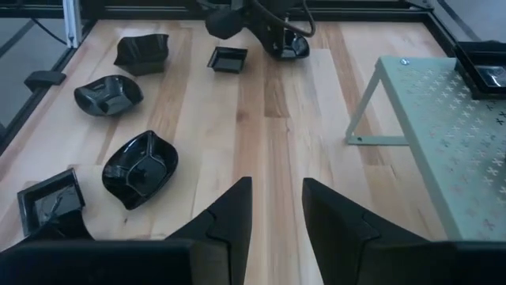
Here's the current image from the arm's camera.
* **L/R of the glossy black leaf-shaped plate at 139,169 w.r.t. gripper:** Left.
* **the glossy black leaf-shaped plate at 139,169 depth along approach from the fingertips:** 20.3 cm.
